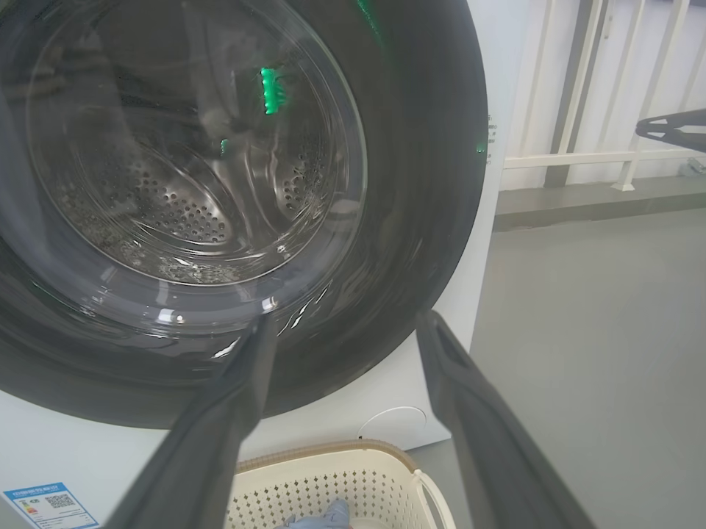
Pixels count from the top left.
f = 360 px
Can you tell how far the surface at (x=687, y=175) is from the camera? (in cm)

approximately 150.8 centimeters

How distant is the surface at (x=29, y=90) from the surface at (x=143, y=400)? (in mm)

approximately 261 millimeters

